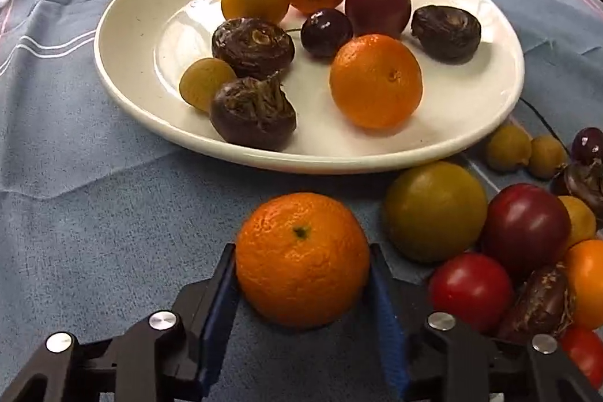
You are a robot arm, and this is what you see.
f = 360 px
Along the camera's viewing axis, the white plate is eight inches out.
The estimated distance from the white plate at (155, 28) to the orange at (303, 247) is seven inches.
